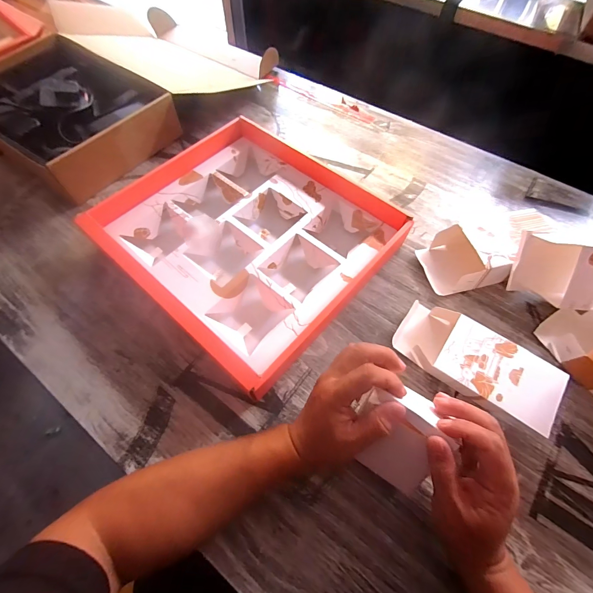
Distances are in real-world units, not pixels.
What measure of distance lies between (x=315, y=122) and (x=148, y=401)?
2.059ft

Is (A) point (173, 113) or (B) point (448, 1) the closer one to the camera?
(A) point (173, 113)

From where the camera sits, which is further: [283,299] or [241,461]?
[283,299]

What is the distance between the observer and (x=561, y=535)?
1.129 feet

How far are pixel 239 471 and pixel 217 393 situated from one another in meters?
0.116

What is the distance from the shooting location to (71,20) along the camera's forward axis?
0.730 m

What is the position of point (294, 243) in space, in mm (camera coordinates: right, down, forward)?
(-3, -81, 494)

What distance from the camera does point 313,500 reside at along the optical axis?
360mm

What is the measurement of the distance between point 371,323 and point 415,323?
61mm

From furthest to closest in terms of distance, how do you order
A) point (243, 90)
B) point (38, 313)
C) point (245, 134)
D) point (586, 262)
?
point (243, 90)
point (245, 134)
point (38, 313)
point (586, 262)

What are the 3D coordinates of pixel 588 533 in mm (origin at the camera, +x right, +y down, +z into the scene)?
(315, 255, 345)

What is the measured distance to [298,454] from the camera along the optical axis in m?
0.322

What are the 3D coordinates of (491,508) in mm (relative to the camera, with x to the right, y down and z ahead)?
(165, 179, 271)

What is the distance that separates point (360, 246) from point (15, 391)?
4.287 ft

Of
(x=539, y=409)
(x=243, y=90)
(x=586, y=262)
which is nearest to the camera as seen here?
(x=539, y=409)

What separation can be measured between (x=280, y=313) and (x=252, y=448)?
179 mm

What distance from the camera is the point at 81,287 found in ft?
1.603

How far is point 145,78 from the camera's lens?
0.609 meters

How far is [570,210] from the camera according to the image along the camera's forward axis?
1.861ft

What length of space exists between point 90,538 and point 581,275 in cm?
60.2

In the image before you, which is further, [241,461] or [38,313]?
[38,313]

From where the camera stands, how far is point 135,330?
45.3 cm

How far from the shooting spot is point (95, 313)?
46.5 centimetres
